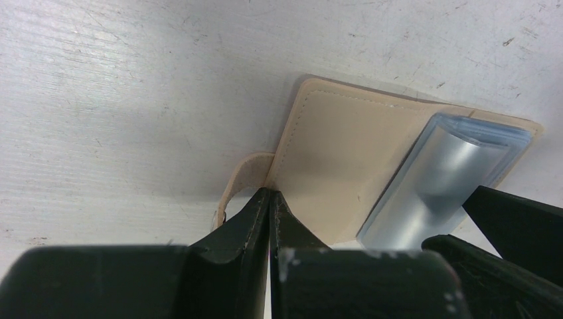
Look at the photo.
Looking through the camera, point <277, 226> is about 92 millimeters away.
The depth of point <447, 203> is 163 millimeters.
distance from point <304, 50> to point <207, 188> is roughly 78 millimeters
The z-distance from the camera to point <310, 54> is 112 millimeters.
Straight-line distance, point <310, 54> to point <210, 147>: 57 millimeters.
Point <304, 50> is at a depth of 111 millimeters.
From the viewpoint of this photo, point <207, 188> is 142 millimeters away.
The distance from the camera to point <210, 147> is 128 millimeters.
